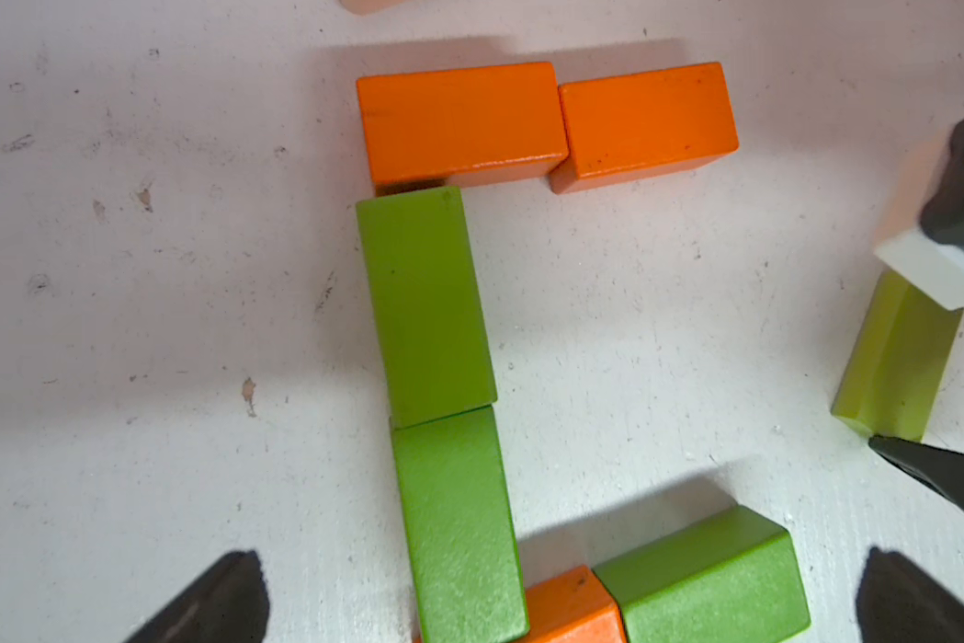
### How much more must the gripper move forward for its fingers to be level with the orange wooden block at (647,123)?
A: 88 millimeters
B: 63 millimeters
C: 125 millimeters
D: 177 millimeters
C: 125 millimeters

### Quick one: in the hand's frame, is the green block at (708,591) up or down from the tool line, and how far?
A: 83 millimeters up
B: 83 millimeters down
B: 83 millimeters down

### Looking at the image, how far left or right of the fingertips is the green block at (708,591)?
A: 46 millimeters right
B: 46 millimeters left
A: 46 millimeters right

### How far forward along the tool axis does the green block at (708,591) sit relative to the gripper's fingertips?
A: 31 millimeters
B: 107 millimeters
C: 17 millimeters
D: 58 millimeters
D: 58 millimeters

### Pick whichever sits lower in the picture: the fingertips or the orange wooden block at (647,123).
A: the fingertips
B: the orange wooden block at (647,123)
A: the fingertips

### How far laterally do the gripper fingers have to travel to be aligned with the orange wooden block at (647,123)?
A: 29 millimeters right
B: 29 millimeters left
A: 29 millimeters right

